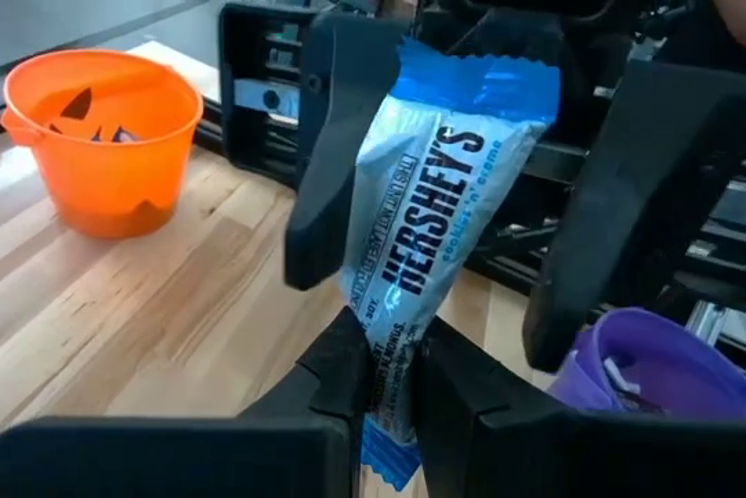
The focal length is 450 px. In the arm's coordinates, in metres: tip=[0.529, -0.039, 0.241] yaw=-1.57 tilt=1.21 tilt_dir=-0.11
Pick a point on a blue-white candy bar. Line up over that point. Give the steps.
Blue-white candy bar: at (433, 206)
Going straight down, the gripper lands at: (386, 330)
Gap right in the image ≈ -0.006 m (as if seen from straight overhead; perspective puts the point's pixel right of the landing spot)
Gap up in the image ≈ -0.004 m
Image right, in the arm's axes = (cos(yaw), sin(yaw)) = (cos(-1.57), sin(-1.57)) = (0.001, -1.000)
Image up, in the arm's axes = (-sin(yaw), cos(yaw)) = (1.000, 0.001)
Move = gap right × image right + gap up × image up = -0.006 × (0.001, -1.000) + (-0.004) × (1.000, 0.001) = (-0.004, 0.006) m
Goal = tip + move = (0.529, -0.039) + (-0.004, 0.006) = (0.525, -0.033) m
Distance to move = √((-0.004)² + 0.006²) = 0.007 m
Already lined up (within 0.02 m)? 0.007 < 0.02, so yes
